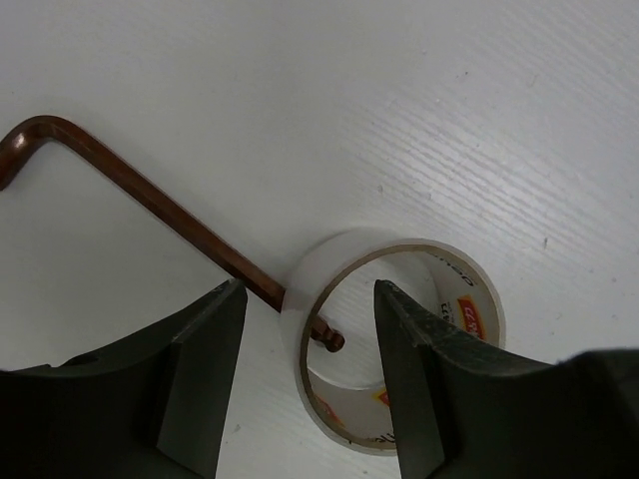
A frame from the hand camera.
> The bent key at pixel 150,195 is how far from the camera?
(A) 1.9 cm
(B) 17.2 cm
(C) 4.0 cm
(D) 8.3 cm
B
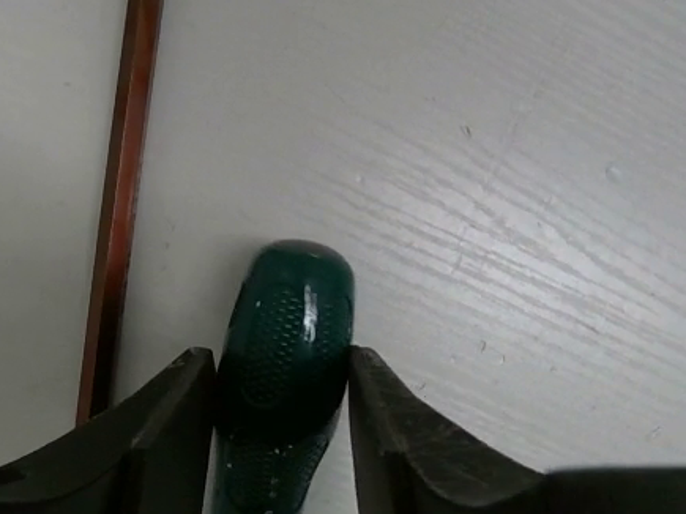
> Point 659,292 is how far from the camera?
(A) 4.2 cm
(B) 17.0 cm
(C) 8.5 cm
B
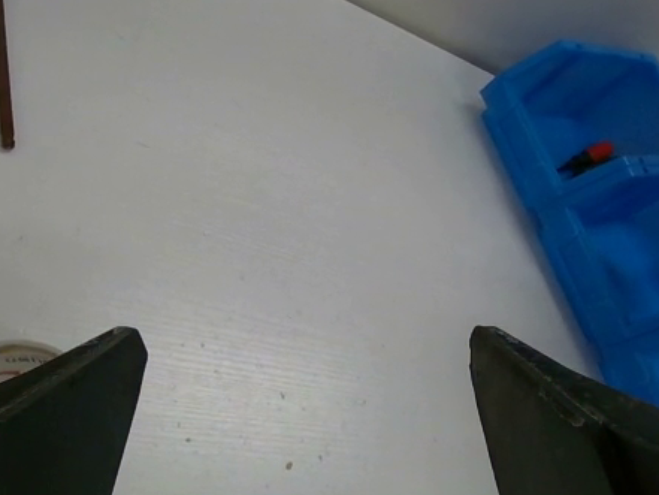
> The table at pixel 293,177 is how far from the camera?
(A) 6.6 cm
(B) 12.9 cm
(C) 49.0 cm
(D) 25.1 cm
C
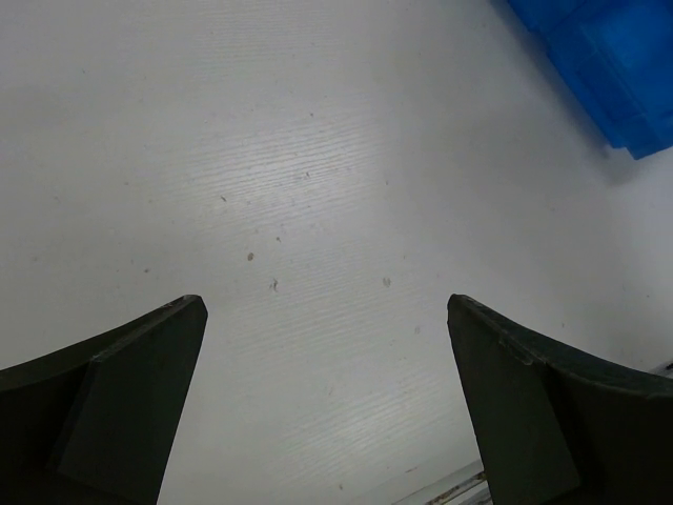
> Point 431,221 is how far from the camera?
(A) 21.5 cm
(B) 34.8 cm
B
